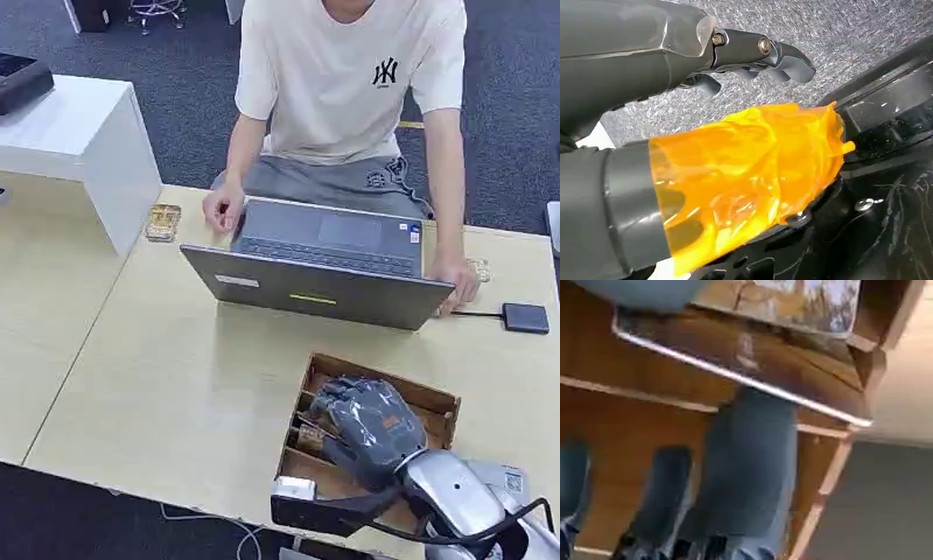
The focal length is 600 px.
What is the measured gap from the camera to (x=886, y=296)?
155 millimetres

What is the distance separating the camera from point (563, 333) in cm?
16.9

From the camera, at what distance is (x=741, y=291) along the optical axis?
5.27 inches

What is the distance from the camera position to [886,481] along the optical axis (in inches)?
14.86

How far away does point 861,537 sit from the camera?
1.121ft

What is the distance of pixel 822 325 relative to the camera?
0.443 ft

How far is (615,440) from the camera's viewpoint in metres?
0.208

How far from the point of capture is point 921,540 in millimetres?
344

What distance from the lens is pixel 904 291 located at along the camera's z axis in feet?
0.489
